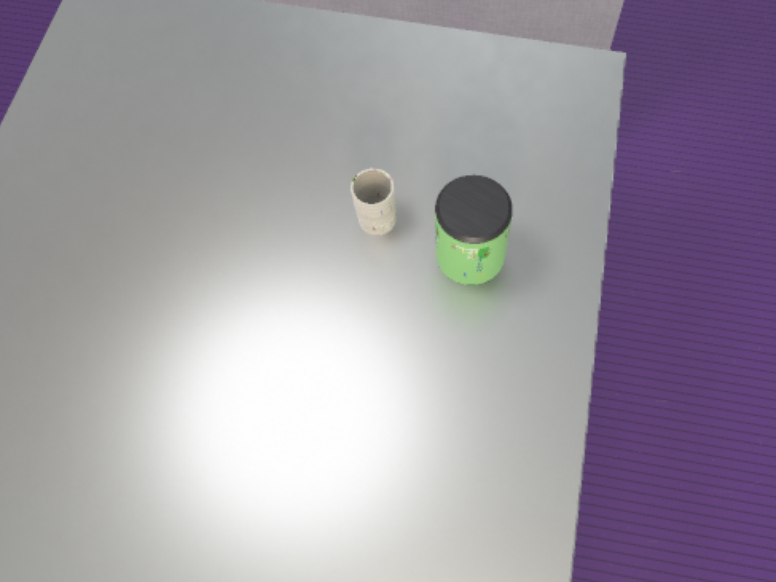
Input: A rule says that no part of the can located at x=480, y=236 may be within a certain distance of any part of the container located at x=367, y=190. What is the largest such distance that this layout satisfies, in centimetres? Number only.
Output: 5.1
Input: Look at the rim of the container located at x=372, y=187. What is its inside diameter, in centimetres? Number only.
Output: 3.9
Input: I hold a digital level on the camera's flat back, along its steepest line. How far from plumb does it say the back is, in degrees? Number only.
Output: 68
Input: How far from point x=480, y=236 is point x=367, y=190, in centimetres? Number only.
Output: 16.6
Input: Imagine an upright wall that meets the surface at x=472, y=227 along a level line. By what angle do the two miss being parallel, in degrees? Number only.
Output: 90
